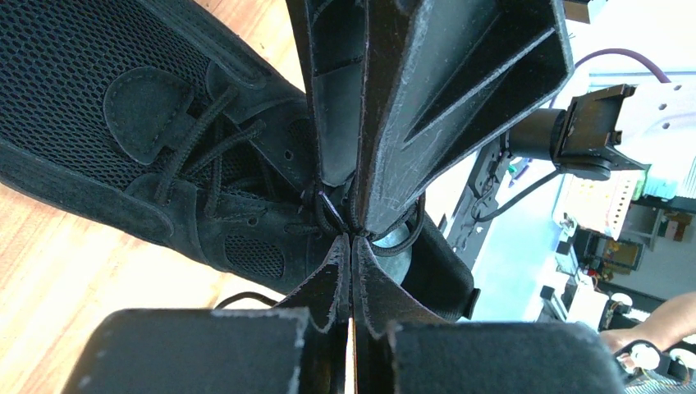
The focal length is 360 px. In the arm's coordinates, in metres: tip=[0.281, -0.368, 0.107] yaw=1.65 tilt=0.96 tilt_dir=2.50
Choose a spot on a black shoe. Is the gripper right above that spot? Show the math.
Black shoe: at (155, 126)
Going straight down, the gripper lands at: (242, 200)
Error right in the image ≈ -0.064 m
Error up in the image ≈ 0.047 m
Image right, in the arm's axes = (cos(yaw), sin(yaw)) = (cos(1.65), sin(1.65)) = (-0.079, 0.997)
Image up, in the arm's axes = (-sin(yaw), cos(yaw)) = (-0.997, -0.079)
Move = error right * image right + error up * image up = -0.064 * (-0.079, 0.997) + 0.047 * (-0.997, -0.079) = (-0.042, -0.068) m
Goal = tip + move = (0.281, -0.368) + (-0.042, -0.068) = (0.239, -0.436) m
Length of the move = sqrt((-0.042)^2 + (-0.068)^2) = 0.080 m
Lined up (within 0.02 m)? 0.080 >= 0.02, so no
